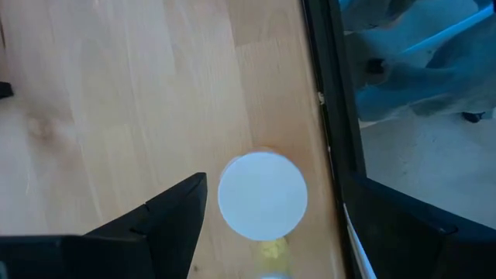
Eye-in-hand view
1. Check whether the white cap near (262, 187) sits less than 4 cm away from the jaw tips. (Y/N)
Y
